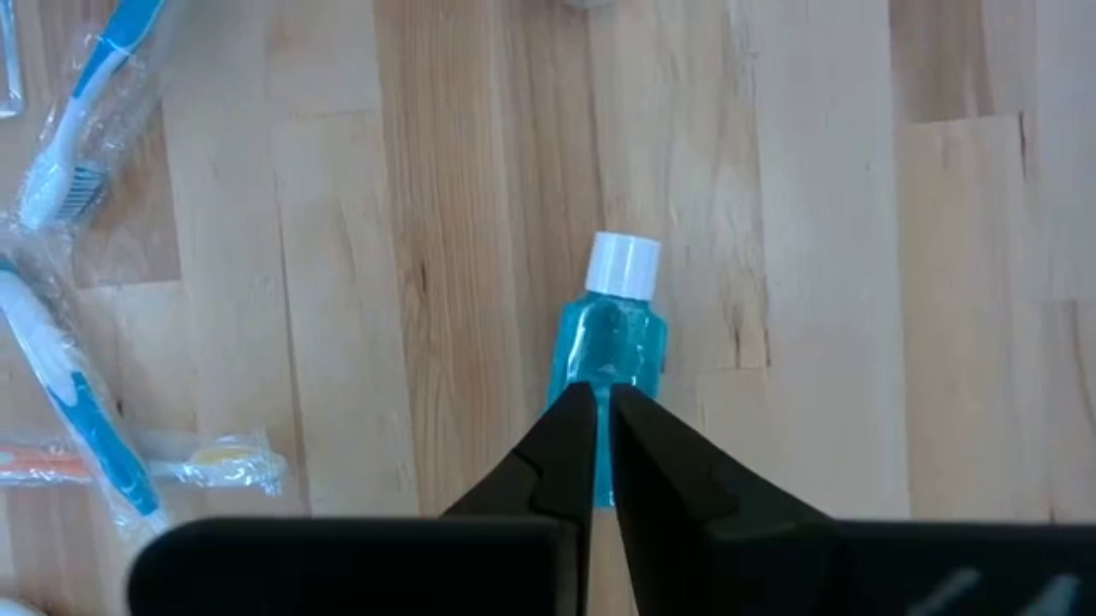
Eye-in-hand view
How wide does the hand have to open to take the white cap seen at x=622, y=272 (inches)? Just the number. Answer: 0.9
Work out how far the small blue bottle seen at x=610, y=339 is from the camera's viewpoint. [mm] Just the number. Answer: 179
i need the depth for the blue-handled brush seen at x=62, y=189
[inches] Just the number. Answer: 8.0
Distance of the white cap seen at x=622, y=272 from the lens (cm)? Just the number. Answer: 17.6
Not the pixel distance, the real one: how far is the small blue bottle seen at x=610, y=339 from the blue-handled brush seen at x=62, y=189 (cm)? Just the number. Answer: 20.7
